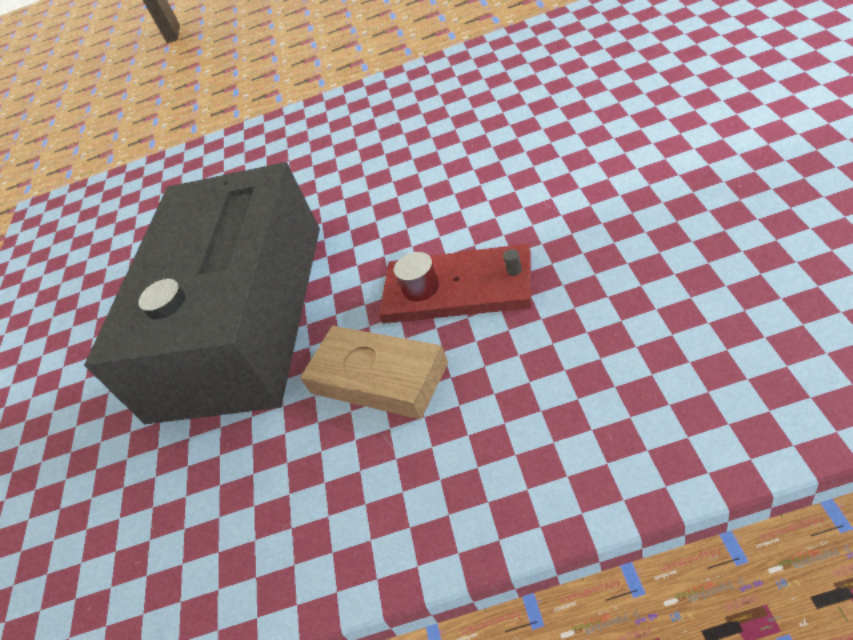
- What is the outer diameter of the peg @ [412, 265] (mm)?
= 31
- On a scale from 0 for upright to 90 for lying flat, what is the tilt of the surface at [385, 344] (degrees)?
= 90
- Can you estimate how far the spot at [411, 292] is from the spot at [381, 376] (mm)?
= 81
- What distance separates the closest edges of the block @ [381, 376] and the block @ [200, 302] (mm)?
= 22
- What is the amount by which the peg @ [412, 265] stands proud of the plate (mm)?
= 25
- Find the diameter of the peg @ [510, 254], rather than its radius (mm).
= 12
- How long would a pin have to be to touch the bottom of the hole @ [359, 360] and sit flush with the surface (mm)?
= 3
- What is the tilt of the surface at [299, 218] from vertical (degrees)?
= 0
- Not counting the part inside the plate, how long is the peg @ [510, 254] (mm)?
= 17
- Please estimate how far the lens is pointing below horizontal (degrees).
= 46
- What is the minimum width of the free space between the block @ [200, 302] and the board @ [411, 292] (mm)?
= 75
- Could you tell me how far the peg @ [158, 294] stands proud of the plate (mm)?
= 10
